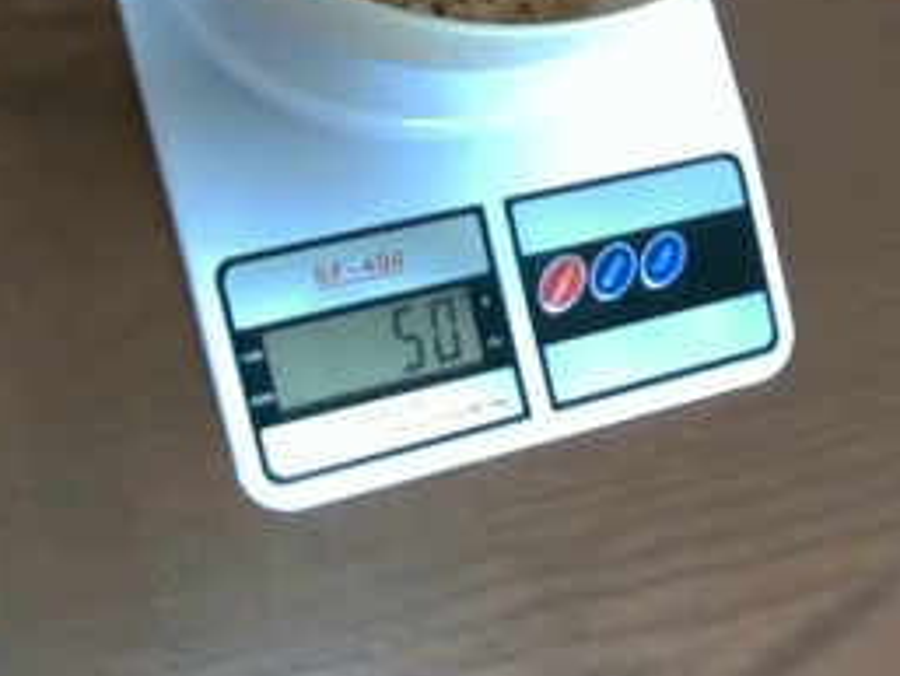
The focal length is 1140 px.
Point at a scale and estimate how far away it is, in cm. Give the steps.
Pixel: (481, 250)
Edge pixels: (166, 185), (723, 45)
Size in the image = sqrt((723 - 166)**2 + (185 - 45)**2) = 574 px
Actual size ~ 15.0 cm
Distance from the camera = focal length * actual size / size in the image = 1140 * 15.0 / 574 = 29.8 cm
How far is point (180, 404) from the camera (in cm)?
28.1
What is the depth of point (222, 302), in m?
0.27
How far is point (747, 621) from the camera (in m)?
0.31
